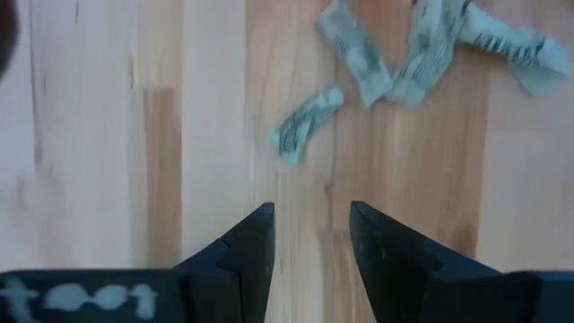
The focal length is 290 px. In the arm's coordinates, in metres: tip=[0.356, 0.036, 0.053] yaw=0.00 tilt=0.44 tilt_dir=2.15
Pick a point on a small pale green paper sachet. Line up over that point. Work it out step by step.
Small pale green paper sachet: pixel (534, 54)
Spot straight below the gripper: (332, 198)
Error right in the image ≈ 0.093 m
Error up in the image ≈ 0.068 m
Image right, in the arm's axes = (cos(yaw), sin(yaw)) = (cos(0.00), sin(0.00)) = (1.000, 0.000)
Image up, in the arm's axes = (-sin(yaw), cos(yaw)) = (0.000, 1.000)
Move = error right × image right + error up × image up = 0.093 × (1.000, 0.000) + 0.068 × (0.000, 1.000) = (0.093, 0.068) m
Goal = tip + move = (0.356, 0.036) + (0.093, 0.068) = (0.449, 0.104) m
Length of the move = √(0.093² + 0.068²) = 0.115 m
Lined up to begin with (within 0.02 m)? 0.115 ≥ 0.02, so no
